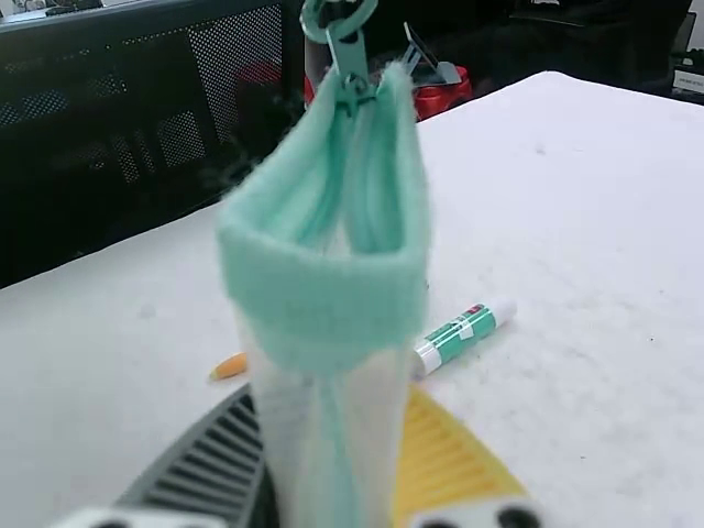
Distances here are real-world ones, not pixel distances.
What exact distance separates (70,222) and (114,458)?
39.5 cm

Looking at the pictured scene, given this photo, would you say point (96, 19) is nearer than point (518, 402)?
No

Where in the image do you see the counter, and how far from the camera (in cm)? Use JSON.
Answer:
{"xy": [594, 219], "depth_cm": 40.8}

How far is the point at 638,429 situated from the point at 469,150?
339 millimetres

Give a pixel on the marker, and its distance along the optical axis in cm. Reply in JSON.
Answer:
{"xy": [462, 330], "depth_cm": 30.8}

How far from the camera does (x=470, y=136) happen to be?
55.0 cm

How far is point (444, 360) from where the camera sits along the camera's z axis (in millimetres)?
304

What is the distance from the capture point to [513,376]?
0.294 metres

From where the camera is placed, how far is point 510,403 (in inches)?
11.02

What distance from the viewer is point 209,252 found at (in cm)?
42.8

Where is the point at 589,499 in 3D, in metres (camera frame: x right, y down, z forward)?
(0.111, 0.112, 0.234)

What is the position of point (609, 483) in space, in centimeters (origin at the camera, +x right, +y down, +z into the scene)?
(12.4, 10.6, 23.9)

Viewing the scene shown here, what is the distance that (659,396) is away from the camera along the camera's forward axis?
0.273 meters

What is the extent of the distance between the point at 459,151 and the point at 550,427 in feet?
1.092

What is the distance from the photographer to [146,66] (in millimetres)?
501

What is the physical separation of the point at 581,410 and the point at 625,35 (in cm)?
144.8

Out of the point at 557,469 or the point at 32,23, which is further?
the point at 32,23

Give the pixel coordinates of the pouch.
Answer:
[329, 252]

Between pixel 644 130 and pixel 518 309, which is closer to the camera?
pixel 518 309

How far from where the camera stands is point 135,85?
512 millimetres
